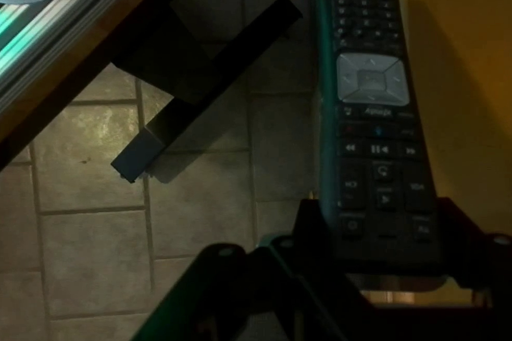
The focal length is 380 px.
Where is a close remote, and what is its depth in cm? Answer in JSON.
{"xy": [376, 189], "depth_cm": 14.9}
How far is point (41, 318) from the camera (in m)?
1.081
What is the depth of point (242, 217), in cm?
115.1
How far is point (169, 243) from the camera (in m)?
1.116
